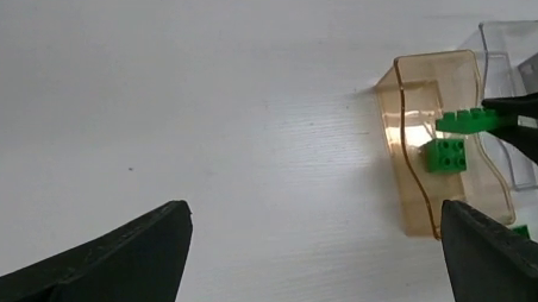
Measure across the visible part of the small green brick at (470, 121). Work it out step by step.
Physical span ≈ 6.0 cm
Edges: (437, 121), (517, 121)
Span in the image = 517 − 437 = 80 px
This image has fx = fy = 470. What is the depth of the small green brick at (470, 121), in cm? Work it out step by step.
Depth = focal length × physical span / span in the image = 470 × 6.0 / 80 = 35.2 cm
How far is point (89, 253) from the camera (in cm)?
9.9
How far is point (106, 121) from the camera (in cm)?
39.3
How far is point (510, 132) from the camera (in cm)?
35.0
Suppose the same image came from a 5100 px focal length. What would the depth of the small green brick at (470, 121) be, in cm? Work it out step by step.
Depth = focal length × physical span / span in the image = 5100 × 6.0 / 80 = 382.5 cm
